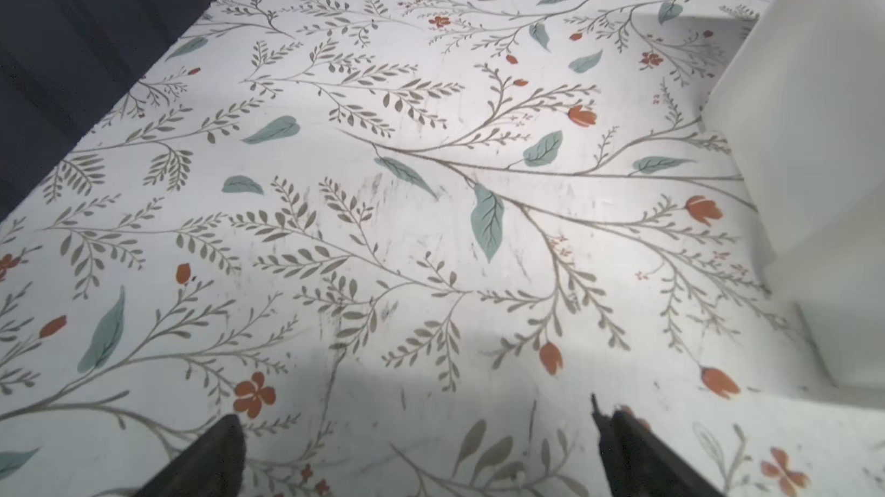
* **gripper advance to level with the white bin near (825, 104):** 0.069 metres
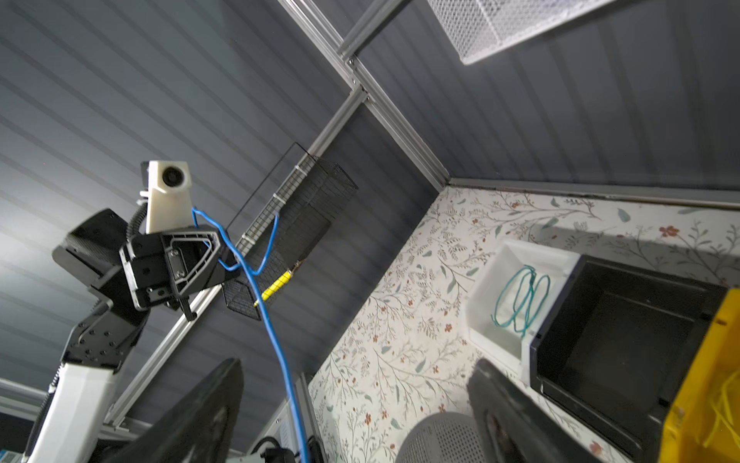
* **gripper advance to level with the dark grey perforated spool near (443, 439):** 0.135 metres
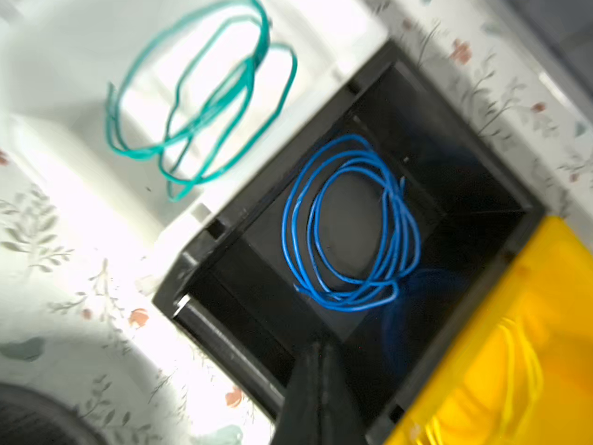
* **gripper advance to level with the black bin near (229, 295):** 0.088 metres
